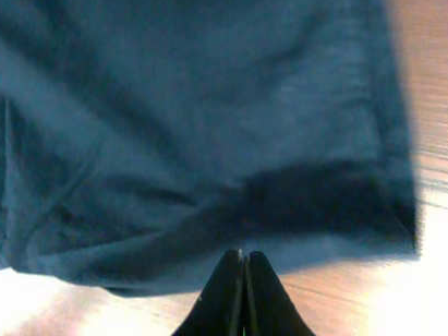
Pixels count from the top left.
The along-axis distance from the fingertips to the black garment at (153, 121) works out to 15.9 centimeters.
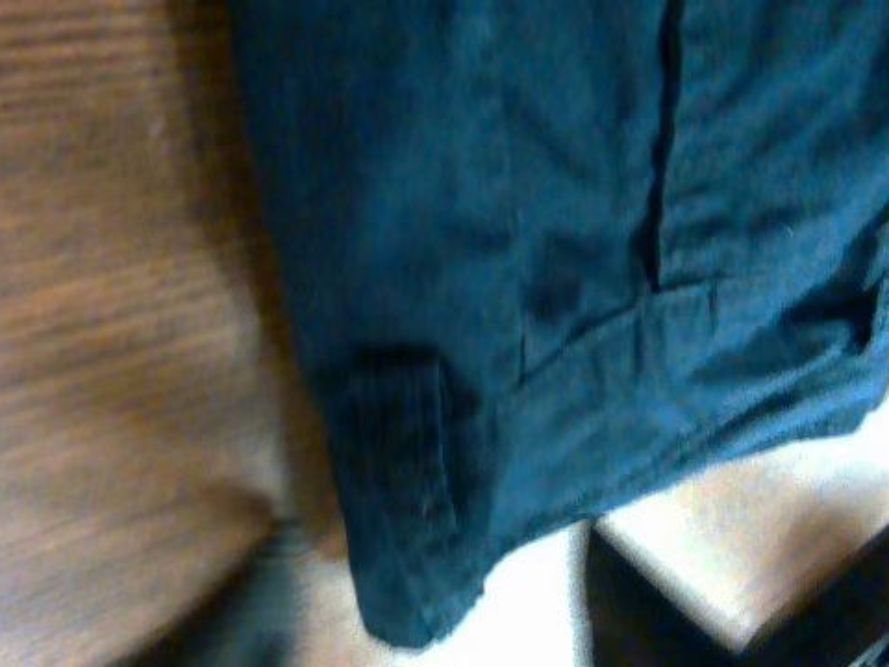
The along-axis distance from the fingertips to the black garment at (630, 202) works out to 2.7 centimeters.
